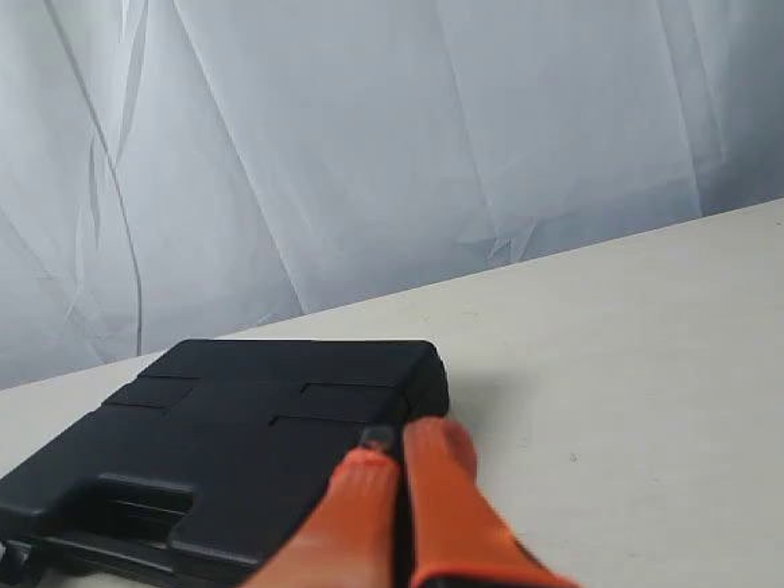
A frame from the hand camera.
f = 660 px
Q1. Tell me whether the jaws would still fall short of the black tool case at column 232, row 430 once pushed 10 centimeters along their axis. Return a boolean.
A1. true

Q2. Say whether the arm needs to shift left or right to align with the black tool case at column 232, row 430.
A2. left

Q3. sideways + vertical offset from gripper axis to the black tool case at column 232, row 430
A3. left by 10.5 centimeters; down by 15.1 centimeters

